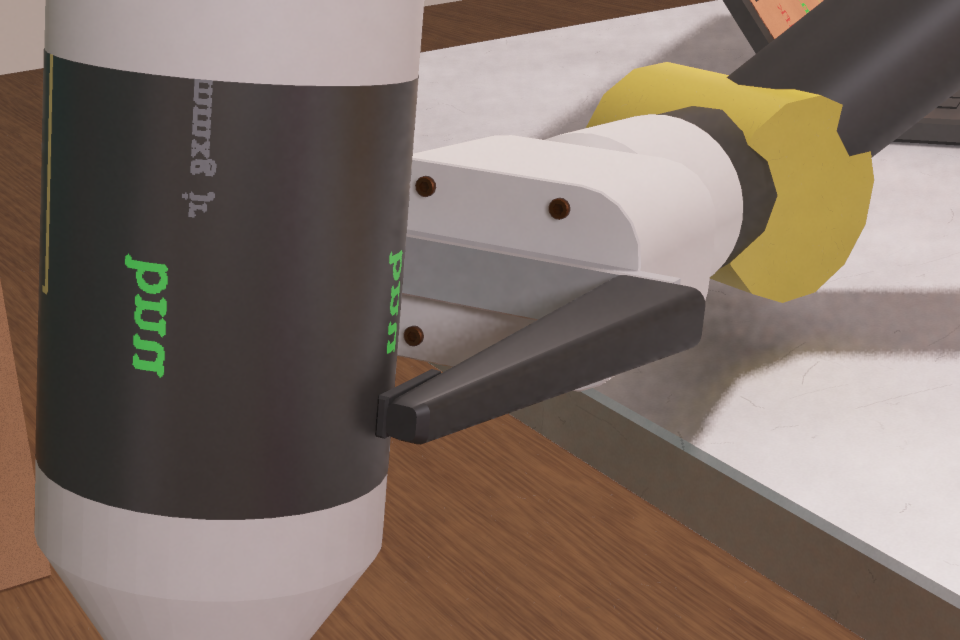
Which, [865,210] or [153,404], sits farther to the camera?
[865,210]

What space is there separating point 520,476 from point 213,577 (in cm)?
177.3

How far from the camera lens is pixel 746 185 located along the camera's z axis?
1.612ft

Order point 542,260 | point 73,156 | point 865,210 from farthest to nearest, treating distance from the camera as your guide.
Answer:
point 865,210
point 542,260
point 73,156

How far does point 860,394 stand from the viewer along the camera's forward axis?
19.43 inches

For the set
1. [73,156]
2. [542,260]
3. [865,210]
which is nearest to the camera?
[73,156]

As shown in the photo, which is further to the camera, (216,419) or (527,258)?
(527,258)

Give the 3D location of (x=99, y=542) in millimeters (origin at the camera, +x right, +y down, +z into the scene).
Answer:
(-61, 36, 260)

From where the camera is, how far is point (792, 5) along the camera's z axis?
2.641 ft

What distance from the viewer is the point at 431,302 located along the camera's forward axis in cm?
38.9

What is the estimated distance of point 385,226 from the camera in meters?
0.261

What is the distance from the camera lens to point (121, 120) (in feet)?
0.796

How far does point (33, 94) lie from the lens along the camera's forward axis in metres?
4.199

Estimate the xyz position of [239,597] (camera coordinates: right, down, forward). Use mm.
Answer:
(-38, 44, 261)

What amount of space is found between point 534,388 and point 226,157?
81 millimetres

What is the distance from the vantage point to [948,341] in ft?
1.732

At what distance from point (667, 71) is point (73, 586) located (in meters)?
0.348

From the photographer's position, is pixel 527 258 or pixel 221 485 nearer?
pixel 221 485

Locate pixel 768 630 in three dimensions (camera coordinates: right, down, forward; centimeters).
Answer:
(29.5, 31.8, 166.8)

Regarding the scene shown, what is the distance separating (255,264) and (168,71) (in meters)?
0.031

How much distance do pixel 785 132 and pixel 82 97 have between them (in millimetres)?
313

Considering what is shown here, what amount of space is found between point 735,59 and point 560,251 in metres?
0.585

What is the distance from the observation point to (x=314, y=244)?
250 millimetres
